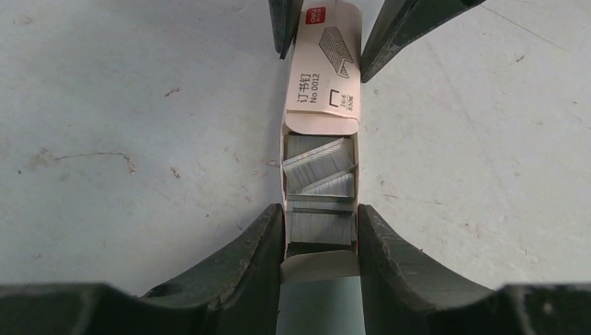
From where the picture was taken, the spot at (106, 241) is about 151 mm away.
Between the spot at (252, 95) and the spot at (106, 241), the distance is 82 mm.
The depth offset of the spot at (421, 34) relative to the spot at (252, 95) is -49 mm.
